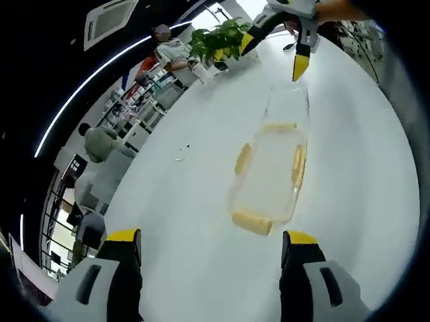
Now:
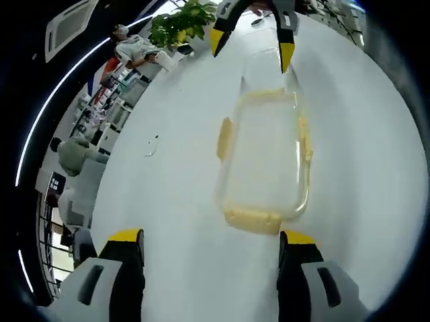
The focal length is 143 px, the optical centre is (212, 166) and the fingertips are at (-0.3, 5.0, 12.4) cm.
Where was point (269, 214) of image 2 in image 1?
[263, 218]
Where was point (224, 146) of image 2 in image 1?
[241, 163]
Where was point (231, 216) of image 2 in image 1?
[237, 217]
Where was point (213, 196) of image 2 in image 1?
[226, 202]
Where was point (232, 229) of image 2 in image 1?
[237, 229]
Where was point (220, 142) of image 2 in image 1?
[239, 159]
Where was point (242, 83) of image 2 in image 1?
[265, 114]
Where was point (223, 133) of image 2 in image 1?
[242, 153]
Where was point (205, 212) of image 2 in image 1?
[218, 213]
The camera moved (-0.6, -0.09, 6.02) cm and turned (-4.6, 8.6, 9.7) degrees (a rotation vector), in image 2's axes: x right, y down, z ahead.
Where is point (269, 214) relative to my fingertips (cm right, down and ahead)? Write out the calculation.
In image 1: (263, 218)
Lens distortion: small
Without the rotation = (263, 218) rotated by (4.6, -8.6, -9.7) degrees = (246, 197)
Shift in x = 246 - 269 = -23 px
Pixels from centre = 246 - 212 = 34 px
Depth = (focal length * move right - pixels from centre * move ahead) / shift = (143 * (-0.6) - 34 * 6.02) / (-23) = (-85.8 - 204.68) / (-23) = -290.48 / (-23) = 12.6 cm
Right of the camera: about 5.6 cm
Down from the camera: about 4.7 cm
Offset = (right, down, depth) - fingertips = (5.6, 4.7, 12.6) - (-0.3, 5.0, 12.4) = (5.9, -0.3, 0.2) cm
If I closed now, would that point be between the fingertips? no
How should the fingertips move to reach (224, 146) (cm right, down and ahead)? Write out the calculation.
In image 1: (241, 163)
Lens distortion: small
Without the rotation = (241, 163) rotated by (4.6, -8.6, -9.7) degrees = (217, 149)
Shift in x = 217 - 224 = -7 px, too small to triangulate
Depth by eye: about 17.6 cm
Right of the camera = (x - centre x) * depth / focal length = (224 - 212) * 17.6 / 143 = 1.5 cm
Down from the camera = (y - centre y) * depth / focal length = (146 - 166) * 17.6 / 143 = -2.5 cm
Offset = (right, down, depth) - fingertips = (1.5, -2.5, 17.6) - (-0.3, 5.0, 12.4) = (1.8, -7.5, 5.2) cm
If I closed now, would that point be between the fingertips? no
